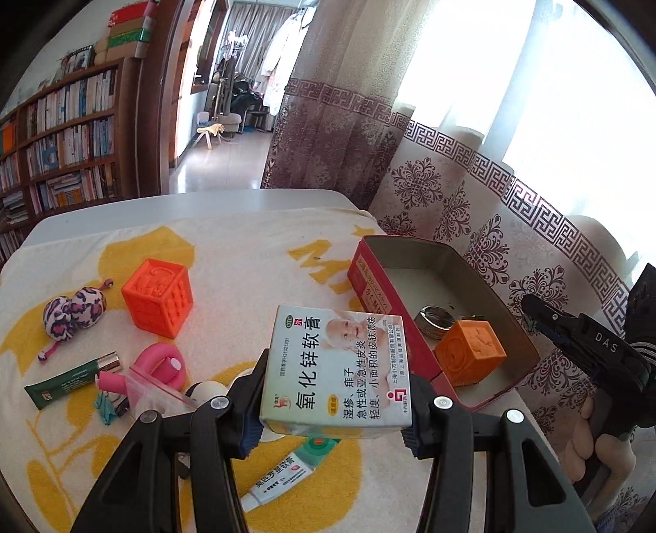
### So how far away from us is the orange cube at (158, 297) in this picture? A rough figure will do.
I'd say 0.18 m.

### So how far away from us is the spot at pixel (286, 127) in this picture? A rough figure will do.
I'd say 0.53 m.

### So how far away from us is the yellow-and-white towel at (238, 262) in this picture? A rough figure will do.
I'd say 0.31 m.

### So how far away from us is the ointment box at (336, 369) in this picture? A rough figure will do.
I'd say 0.08 m.

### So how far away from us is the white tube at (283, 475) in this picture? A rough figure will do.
I'd say 0.14 m.

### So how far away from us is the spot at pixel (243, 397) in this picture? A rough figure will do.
I'd say 0.08 m.

